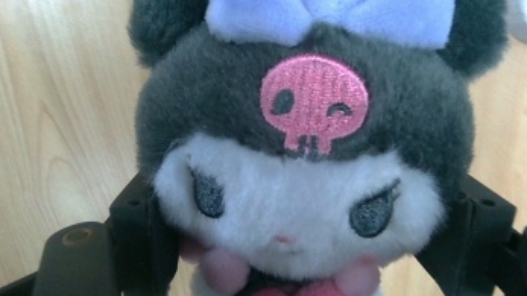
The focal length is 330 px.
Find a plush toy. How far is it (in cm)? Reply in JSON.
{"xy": [299, 119], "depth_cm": 5.8}
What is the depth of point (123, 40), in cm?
17.4
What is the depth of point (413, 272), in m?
0.233
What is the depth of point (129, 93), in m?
0.182
